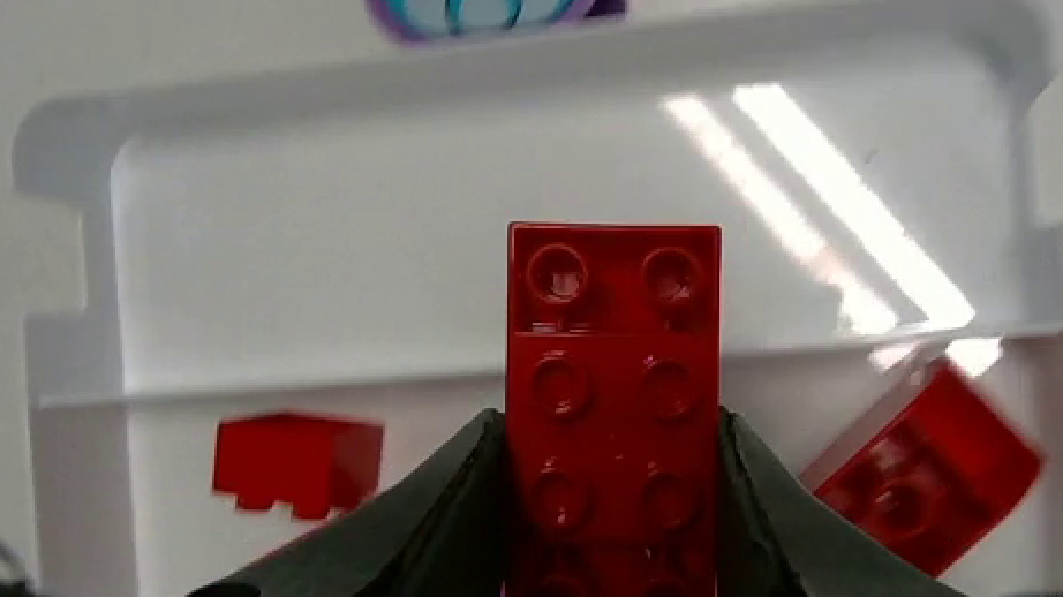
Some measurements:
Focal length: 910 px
(1) Please estimate the real-world length of the red lego at (317, 464), taking its longest visible dimension.
Options: 4 cm | 2 cm
Solution: 4 cm
(2) What's the range from the camera to the red lego at (317, 464)?
Options: 15 cm | 35 cm | 23 cm
Solution: 23 cm
(3) How far is the red lego at (317, 464) located from the white tray at (296, 229)?
Options: 7 cm | 11 cm | 5 cm
Solution: 7 cm
(4) Tell me the distance from the viewpoint to the white tray.
Options: 8 cm | 14 cm | 26 cm | 47 cm
Solution: 26 cm
